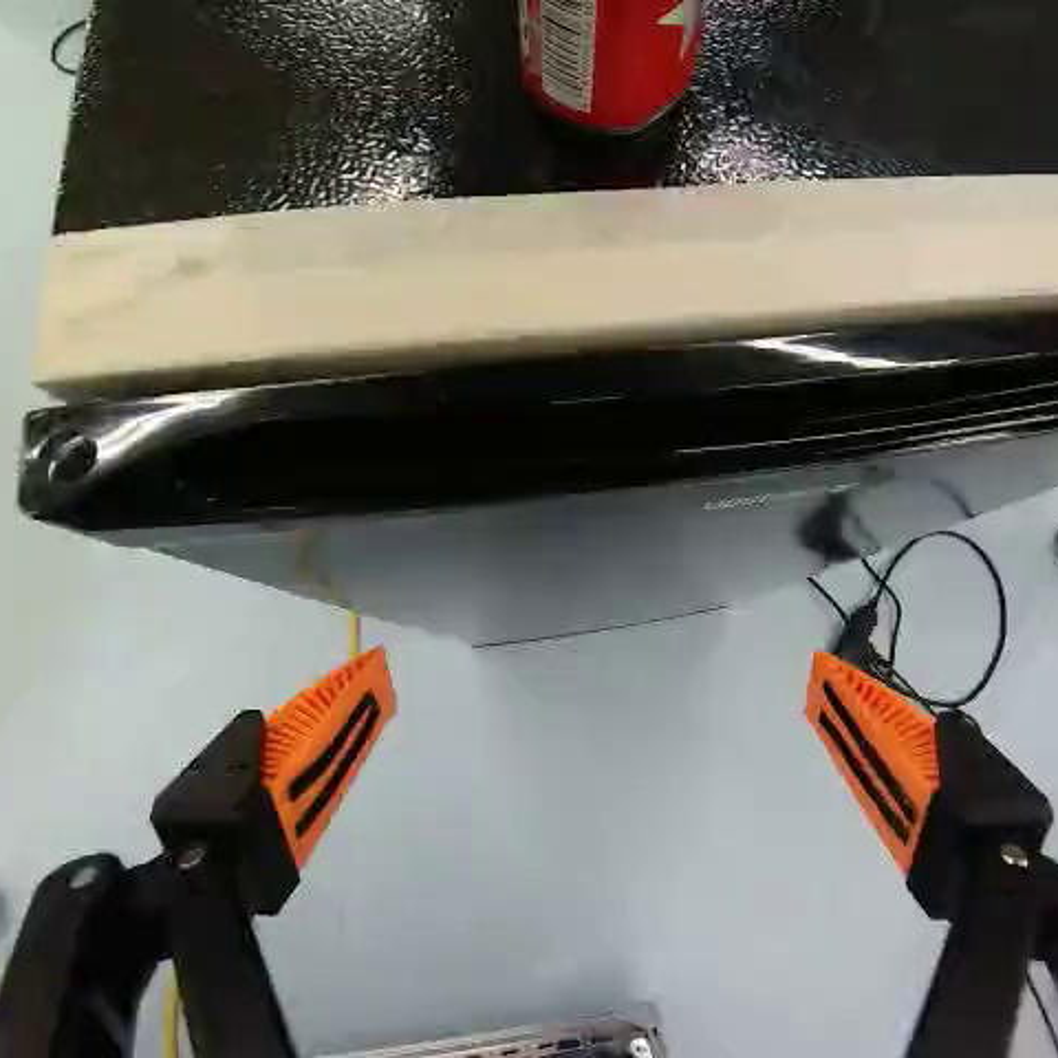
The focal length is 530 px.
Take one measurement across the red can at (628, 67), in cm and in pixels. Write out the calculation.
Actual span: about 5.5 cm
Endpoints: (521, 67), (693, 67)
Span in the image = 693 - 521 = 172 px
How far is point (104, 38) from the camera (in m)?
0.17
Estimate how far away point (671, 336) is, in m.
0.17
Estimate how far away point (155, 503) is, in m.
0.15
